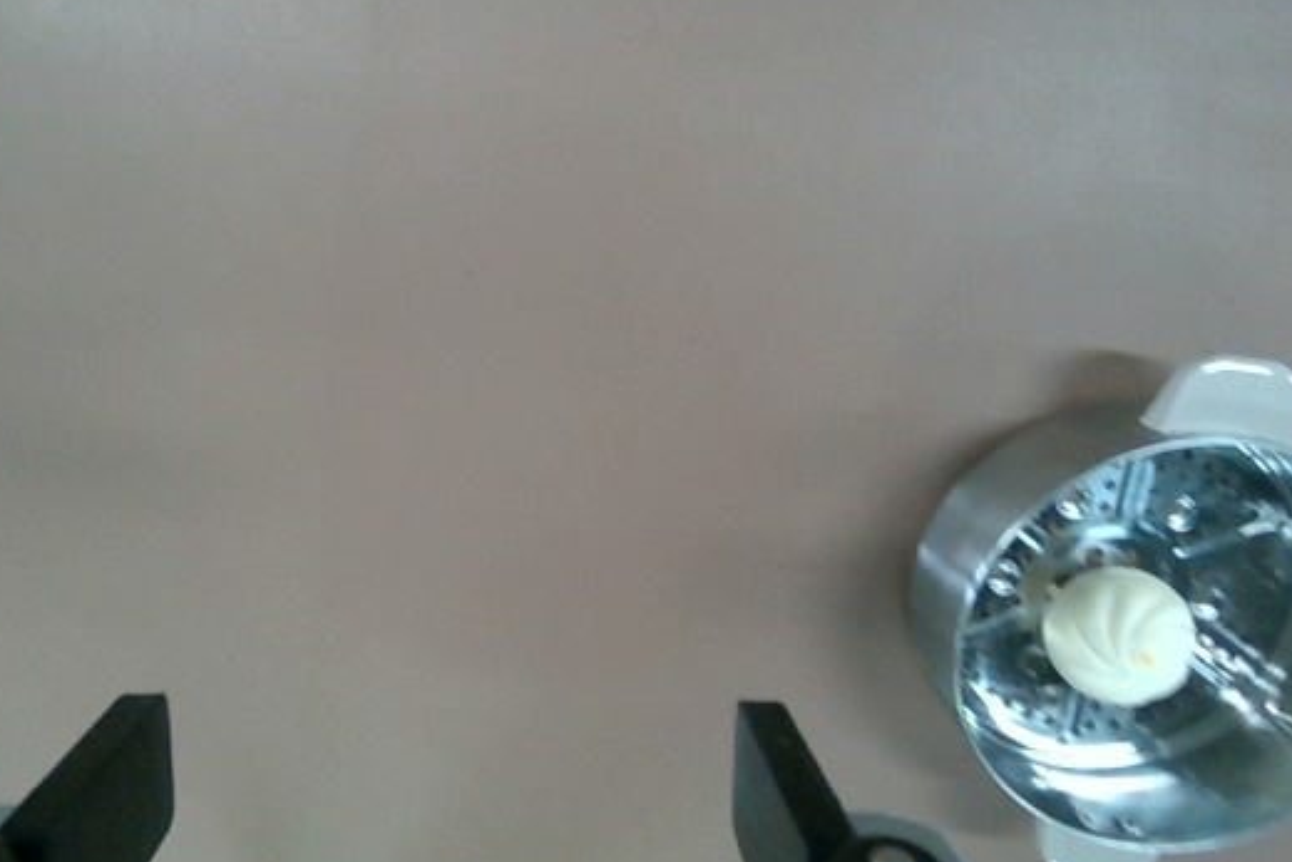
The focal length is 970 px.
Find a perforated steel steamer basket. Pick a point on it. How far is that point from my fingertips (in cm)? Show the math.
Where the fingertips would meet: at (462, 724), depth ≈ 16.4 cm
Perforated steel steamer basket: at (1191, 493), depth ≈ 56.2 cm
Forward = object depth - fingertip depth = 56.2 - 16.4 = 39.8 cm
Right of the fingertips ≈ 40.4 cm
Down from the fingertips ≈ 1.1 cm
Total distance = sqrt(forward^2 + right^2 + down^2) = sqrt(39.8^2 + 40.4^2 + 1.1^2) = 56.7 cm
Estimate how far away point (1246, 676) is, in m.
0.581
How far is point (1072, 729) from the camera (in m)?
0.600
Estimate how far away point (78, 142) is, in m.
0.560
